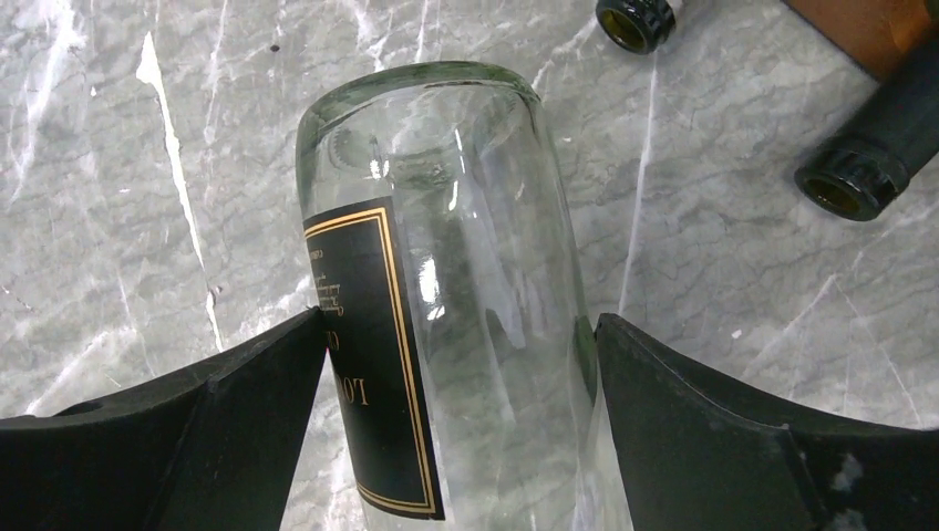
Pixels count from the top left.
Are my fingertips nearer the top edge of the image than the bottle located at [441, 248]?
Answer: no
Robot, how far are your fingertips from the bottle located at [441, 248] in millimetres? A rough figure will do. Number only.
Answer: 37
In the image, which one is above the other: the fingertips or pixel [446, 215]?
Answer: pixel [446, 215]
